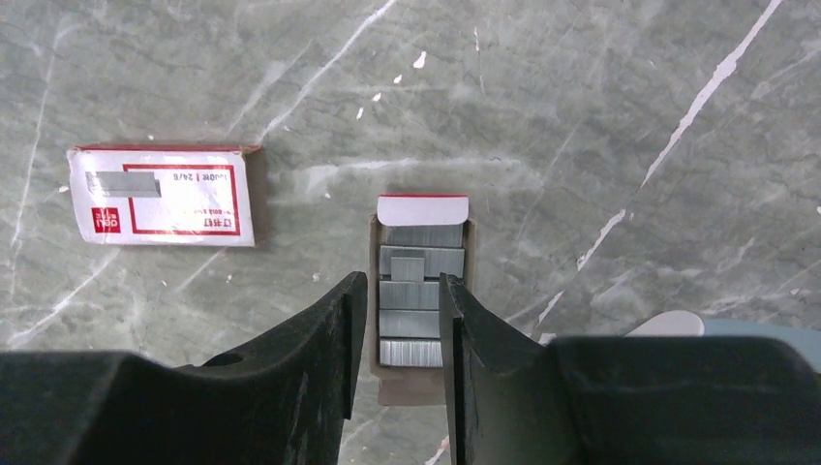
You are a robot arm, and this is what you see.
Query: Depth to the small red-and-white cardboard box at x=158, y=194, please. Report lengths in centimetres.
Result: 15.8 cm.
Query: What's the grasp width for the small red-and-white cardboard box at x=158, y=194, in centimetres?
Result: 3.7 cm.
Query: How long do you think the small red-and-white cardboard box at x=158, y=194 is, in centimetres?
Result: 7.1 cm.
